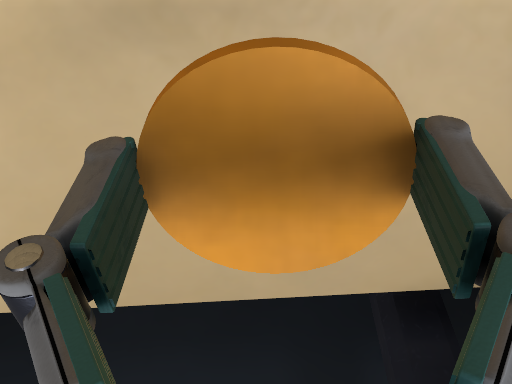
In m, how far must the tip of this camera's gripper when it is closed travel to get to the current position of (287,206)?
0.013

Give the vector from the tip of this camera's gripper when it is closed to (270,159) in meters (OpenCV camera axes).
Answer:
(-0.001, -0.004, -0.002)

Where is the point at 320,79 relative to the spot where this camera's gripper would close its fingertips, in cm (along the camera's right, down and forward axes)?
(1.1, -2.3, -1.8)

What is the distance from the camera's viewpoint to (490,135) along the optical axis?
332 mm

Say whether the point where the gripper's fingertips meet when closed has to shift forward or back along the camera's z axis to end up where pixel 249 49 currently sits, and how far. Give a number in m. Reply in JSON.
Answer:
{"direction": "back", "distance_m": 0.022}

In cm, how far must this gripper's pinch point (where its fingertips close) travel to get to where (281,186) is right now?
0.5

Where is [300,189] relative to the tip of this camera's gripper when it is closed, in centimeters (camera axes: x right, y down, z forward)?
(0.8, 0.4, 0.4)

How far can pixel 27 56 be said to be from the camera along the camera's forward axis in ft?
0.979

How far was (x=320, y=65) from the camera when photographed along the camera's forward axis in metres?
0.116

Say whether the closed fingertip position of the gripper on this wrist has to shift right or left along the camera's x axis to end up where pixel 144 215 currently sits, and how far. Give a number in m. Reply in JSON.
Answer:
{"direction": "left", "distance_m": 0.038}

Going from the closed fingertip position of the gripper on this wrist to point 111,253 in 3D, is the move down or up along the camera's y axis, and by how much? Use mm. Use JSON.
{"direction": "down", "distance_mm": 20}

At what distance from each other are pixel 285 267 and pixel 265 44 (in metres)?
0.077

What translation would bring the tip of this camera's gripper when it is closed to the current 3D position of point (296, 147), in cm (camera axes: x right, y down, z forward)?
(0.6, -0.7, -0.5)

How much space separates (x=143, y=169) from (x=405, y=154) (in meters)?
0.074

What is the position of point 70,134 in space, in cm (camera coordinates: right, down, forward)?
(-13.0, -4.0, 33.4)

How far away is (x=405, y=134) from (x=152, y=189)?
0.073 meters

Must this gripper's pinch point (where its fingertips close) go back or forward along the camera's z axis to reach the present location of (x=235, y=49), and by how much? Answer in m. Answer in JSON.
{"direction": "back", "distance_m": 0.020}

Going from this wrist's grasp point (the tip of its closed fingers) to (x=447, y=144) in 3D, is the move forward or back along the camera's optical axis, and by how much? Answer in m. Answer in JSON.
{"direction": "back", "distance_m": 0.018}

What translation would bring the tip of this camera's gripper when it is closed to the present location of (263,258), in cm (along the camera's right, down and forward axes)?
(-0.3, 2.7, 2.3)

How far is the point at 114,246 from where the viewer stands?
119mm
